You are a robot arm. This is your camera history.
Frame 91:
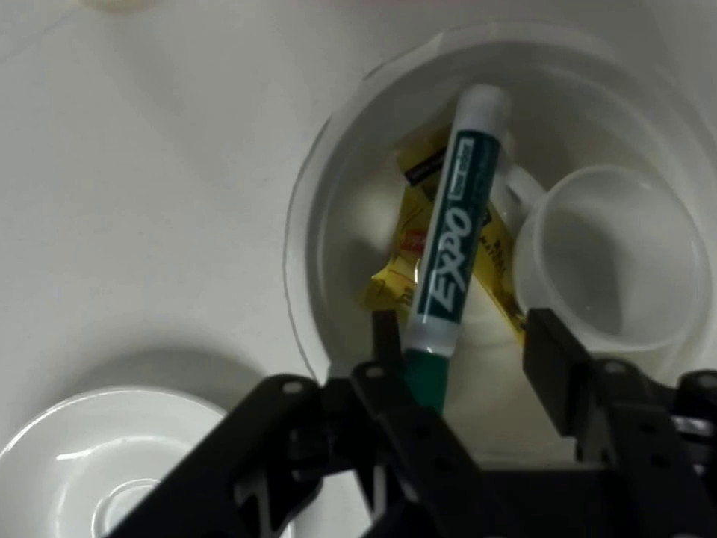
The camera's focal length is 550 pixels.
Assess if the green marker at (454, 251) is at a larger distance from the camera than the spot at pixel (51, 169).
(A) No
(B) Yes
(A)
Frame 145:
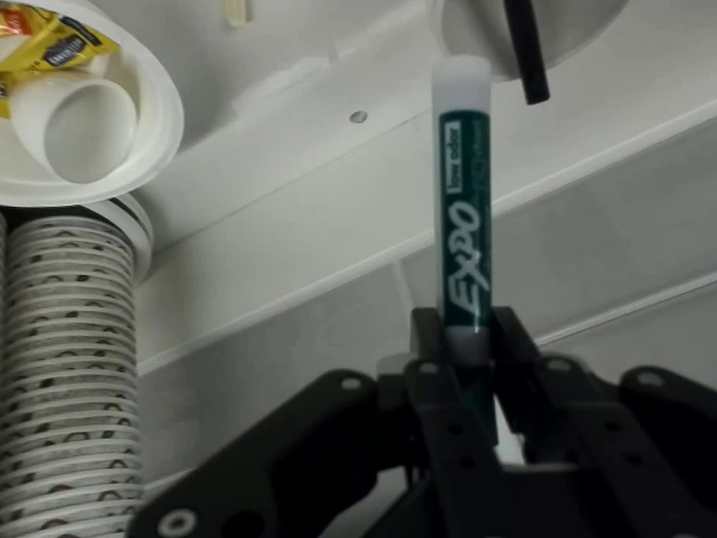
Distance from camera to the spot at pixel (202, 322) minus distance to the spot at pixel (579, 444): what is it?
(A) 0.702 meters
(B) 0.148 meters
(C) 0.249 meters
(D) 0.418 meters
(D)
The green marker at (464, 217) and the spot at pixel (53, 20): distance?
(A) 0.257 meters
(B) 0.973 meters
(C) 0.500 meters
(A)
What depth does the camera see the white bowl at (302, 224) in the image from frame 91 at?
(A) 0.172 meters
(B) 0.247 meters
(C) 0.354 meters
(A)
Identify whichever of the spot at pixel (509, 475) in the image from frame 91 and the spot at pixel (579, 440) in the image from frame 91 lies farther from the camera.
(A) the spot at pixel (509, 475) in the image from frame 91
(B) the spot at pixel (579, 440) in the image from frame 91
(B)
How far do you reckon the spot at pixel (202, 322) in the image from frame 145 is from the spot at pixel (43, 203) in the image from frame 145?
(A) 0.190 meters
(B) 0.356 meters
(A)
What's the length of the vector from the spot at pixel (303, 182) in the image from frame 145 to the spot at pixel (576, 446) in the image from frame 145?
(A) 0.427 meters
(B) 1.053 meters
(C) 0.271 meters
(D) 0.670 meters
(A)
